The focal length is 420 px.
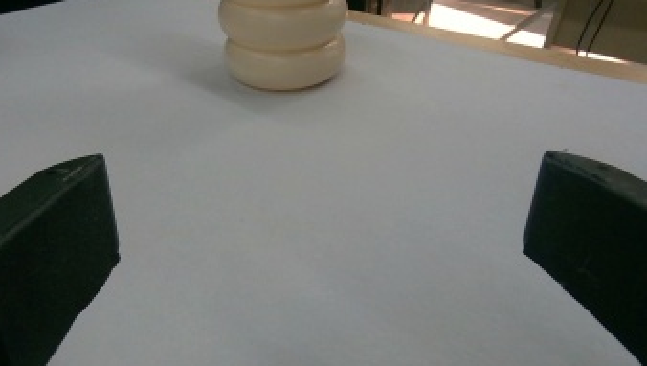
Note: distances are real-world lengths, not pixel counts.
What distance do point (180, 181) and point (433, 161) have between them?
150 millimetres

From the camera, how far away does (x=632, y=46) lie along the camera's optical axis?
128.6cm

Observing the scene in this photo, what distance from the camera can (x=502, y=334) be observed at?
0.540 feet

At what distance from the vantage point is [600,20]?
1.30m

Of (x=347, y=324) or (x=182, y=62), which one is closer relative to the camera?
(x=347, y=324)

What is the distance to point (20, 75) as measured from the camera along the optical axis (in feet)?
1.16

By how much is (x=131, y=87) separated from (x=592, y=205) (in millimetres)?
347

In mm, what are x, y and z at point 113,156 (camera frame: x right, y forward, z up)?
(-134, 256, 17)

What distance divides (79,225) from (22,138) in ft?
0.85

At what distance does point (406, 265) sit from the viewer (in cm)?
19.1

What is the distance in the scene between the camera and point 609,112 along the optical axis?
0.31 metres

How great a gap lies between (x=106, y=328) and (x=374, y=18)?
19.59 inches

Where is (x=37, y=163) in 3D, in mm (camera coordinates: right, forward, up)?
(-181, 248, 12)

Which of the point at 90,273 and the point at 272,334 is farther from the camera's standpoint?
the point at 272,334

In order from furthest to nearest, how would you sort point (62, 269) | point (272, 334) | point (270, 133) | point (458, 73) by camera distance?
point (458, 73) > point (270, 133) > point (272, 334) > point (62, 269)

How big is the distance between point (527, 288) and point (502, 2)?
3.48m

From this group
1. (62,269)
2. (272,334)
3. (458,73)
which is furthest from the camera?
(458,73)

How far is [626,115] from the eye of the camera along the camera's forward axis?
0.995ft

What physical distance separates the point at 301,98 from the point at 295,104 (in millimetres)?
11

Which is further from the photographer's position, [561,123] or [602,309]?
[561,123]

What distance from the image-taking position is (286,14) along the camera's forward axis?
0.29 meters

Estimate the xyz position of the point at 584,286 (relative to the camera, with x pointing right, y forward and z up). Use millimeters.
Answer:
(46, 77, -18)

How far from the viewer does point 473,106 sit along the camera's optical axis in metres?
0.31
